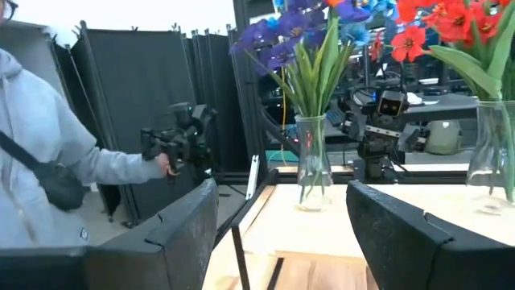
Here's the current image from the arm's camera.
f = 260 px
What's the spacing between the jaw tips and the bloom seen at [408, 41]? Roughly 26 centimeters
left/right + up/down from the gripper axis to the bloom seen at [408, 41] 14 centimeters to the right, 6 centimeters up
